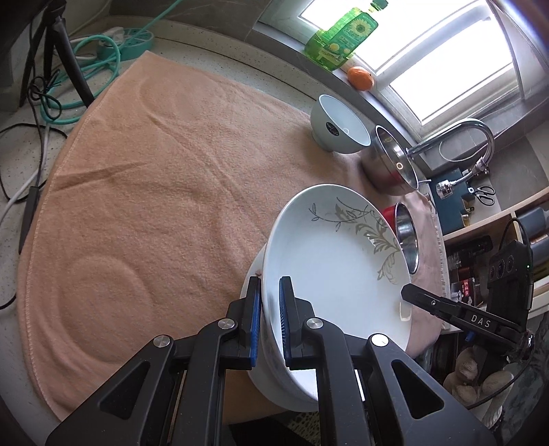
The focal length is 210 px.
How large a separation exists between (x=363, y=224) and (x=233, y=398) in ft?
0.672

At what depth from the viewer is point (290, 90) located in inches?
16.09

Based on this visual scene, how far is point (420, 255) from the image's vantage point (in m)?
0.408

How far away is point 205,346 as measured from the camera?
0.209ft

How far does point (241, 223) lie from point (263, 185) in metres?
0.052

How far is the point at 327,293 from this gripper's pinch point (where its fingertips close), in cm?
6.6

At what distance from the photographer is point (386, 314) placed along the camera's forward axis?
176 millimetres

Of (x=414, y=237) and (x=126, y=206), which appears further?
(x=414, y=237)

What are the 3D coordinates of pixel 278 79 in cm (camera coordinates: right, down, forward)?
(1.7, -34.1, 40.1)

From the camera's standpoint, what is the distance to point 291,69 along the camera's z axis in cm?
37.4

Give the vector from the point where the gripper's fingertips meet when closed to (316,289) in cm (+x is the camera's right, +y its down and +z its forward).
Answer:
(3.8, 1.6, 3.5)

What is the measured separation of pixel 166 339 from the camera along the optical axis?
0.215 feet

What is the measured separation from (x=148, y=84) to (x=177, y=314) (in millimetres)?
262

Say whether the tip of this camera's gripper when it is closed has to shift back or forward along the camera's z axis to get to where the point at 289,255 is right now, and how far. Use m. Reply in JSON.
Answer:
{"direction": "forward", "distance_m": 0.026}

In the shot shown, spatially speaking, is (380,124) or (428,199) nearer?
(380,124)

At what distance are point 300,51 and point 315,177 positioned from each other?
0.329m

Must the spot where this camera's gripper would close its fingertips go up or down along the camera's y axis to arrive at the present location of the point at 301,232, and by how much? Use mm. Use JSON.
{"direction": "up", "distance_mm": 31}

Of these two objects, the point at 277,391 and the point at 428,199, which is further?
the point at 428,199

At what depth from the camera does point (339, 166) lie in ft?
1.047

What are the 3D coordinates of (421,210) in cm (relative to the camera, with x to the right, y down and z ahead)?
(43.1, -5.0, 49.0)

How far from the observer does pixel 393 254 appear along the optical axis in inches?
7.76

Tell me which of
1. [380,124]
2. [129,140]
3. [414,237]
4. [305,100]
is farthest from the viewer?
[380,124]

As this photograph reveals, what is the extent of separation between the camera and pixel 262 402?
0.482 feet

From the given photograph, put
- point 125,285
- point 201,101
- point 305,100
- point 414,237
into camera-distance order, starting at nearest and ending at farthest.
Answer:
point 125,285, point 201,101, point 414,237, point 305,100

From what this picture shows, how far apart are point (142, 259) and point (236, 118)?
0.646 feet

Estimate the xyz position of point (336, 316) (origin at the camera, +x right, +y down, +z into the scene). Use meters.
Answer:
(0.057, 0.077, 0.166)

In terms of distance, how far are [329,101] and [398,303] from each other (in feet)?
1.030
